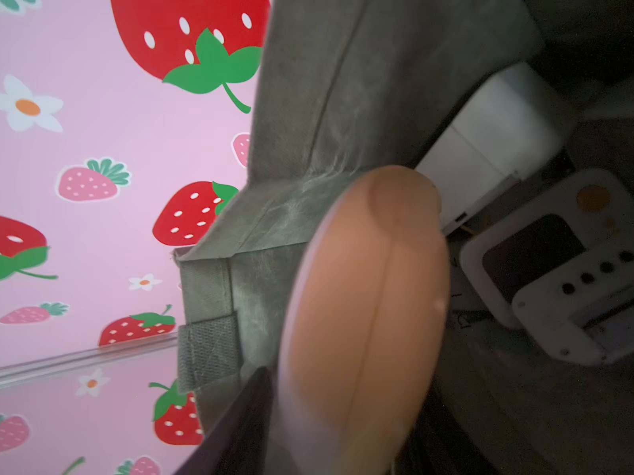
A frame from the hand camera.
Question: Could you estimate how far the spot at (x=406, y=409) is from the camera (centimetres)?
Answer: 6.5cm

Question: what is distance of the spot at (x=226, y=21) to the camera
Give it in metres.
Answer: 0.322m

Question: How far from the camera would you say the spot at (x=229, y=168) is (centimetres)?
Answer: 48.2cm

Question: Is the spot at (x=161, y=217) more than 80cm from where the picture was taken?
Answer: No

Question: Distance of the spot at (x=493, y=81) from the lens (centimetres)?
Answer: 10.7cm

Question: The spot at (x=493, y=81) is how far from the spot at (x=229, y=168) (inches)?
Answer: 17.4in

